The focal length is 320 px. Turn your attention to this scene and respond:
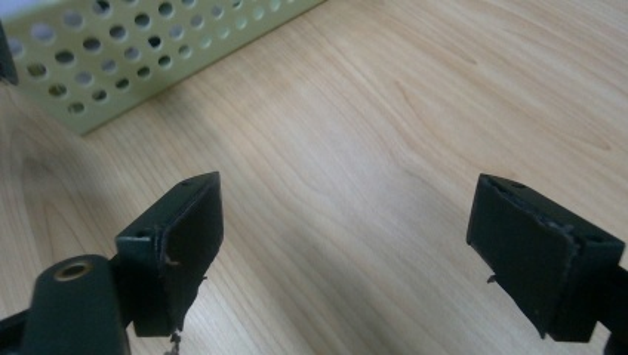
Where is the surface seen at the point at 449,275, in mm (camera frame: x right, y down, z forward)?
(70, 51, 166)

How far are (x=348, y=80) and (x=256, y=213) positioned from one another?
115 millimetres

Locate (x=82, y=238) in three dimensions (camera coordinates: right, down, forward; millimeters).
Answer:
(-130, 35, 179)

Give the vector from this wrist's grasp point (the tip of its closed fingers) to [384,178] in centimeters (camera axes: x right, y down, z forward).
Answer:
(3.3, -0.6, 8.0)

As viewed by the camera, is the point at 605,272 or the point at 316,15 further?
the point at 316,15

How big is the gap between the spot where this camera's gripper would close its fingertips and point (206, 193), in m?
0.047

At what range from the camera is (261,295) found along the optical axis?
0.163m

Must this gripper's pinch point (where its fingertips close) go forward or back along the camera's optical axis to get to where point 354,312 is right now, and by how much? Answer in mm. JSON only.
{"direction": "forward", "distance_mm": 47}

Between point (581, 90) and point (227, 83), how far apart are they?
246mm

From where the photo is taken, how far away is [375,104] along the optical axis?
0.218 metres

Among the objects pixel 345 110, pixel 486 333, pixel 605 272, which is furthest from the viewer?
pixel 345 110

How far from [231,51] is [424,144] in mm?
154

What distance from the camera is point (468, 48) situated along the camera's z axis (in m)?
0.240

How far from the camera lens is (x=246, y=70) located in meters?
0.235

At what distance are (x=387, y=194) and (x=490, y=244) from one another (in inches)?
4.03

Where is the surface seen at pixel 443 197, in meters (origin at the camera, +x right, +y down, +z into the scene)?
(0.075, 0.012, 0.185)

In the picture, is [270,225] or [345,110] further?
[345,110]

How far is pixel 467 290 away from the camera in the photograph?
0.162m

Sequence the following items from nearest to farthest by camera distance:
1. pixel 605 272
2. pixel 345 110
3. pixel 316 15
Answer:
1. pixel 605 272
2. pixel 345 110
3. pixel 316 15

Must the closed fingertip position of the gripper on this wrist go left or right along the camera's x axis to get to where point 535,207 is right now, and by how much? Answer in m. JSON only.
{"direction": "right", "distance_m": 0.041}

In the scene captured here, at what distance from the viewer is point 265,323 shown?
157 millimetres

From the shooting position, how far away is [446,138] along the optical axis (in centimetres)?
20.4

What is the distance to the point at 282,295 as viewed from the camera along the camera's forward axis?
0.163m

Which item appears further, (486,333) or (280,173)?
(280,173)

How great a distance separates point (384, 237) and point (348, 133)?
0.231 feet

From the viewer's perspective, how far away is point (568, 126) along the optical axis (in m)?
0.206

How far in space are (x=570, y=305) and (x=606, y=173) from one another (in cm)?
17.7
